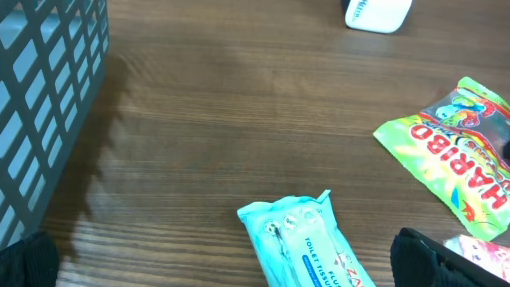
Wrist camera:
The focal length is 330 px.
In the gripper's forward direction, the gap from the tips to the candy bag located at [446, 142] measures 23.2 centimeters.
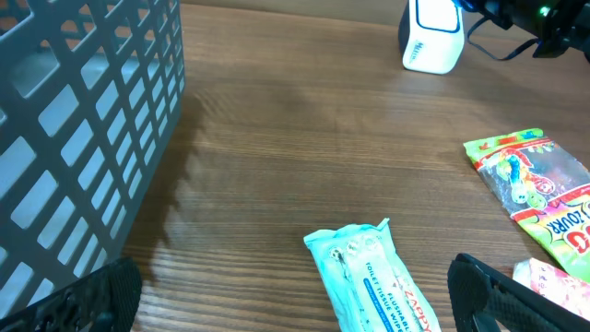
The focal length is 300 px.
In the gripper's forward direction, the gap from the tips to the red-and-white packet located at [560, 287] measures 11.5 centimeters.
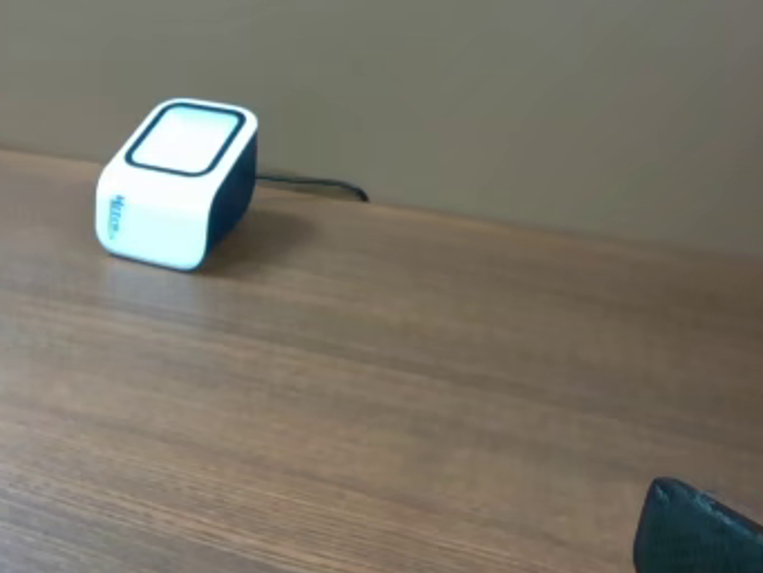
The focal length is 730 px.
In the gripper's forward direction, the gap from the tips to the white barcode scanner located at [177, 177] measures 40.4 centimeters.
